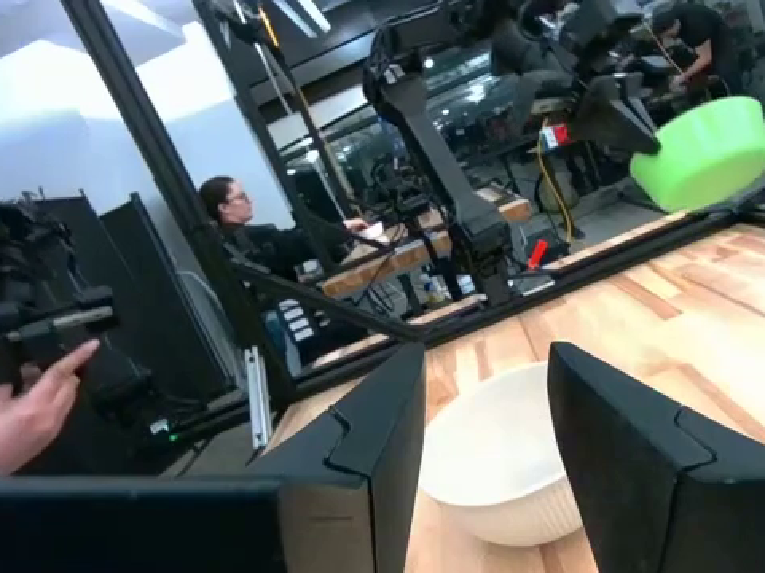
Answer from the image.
| vertical error from the gripper axis to the bright green bowl at column 710, row 161, wrist view | 0.3 cm up |
| vertical error from the gripper axis to the off-white bowl at column 493, row 475, wrist view | 22.3 cm down |
| the bright green bowl at column 710, row 161 horizontal side vs hand | Right |
| sensor-to-bright green bowl at column 710, row 161 distance | 41.5 cm |
| fingertip advance needed to reach the off-white bowl at column 493, row 475 | 22.9 cm |
